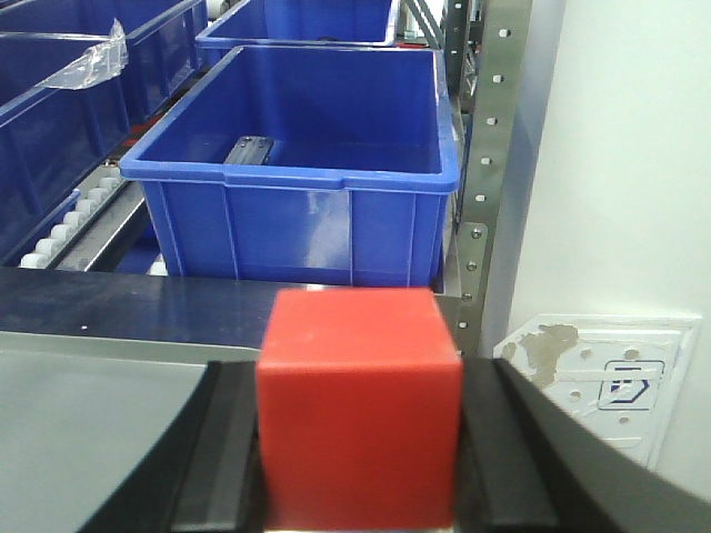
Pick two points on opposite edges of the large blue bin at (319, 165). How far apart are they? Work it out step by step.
Physical size ≈ 34.4 cm
Opposite edges: (121, 161), (457, 168)
Size in the image = √((457 − 121)² + (168 − 161)²) = 336 px
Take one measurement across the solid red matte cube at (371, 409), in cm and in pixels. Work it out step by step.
Physical size ≈ 3.2 cm
Opposite edges: (259, 409), (459, 409)
Size in the image = 459 − 259 = 200 px
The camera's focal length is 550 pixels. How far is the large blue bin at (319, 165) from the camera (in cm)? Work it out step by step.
Depth = focal length × physical size ÷ size in the image = 550 × 34.4 ÷ 336 = 56.3 cm
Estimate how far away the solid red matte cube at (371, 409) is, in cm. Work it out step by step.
Depth = focal length × physical size ÷ size in the image = 550 × 3.2 ÷ 200 = 8.8 cm
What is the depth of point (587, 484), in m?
0.068
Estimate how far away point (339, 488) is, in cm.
9.4
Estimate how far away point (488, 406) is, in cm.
9.3
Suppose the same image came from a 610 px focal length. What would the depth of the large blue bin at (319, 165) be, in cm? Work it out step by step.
Depth = focal length × physical size ÷ size in the image = 610 × 34.4 ÷ 336 = 62.5 cm
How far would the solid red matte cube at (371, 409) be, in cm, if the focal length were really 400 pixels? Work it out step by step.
Depth = focal length × physical size ÷ size in the image = 400 × 3.2 ÷ 200 = 6.4 cm
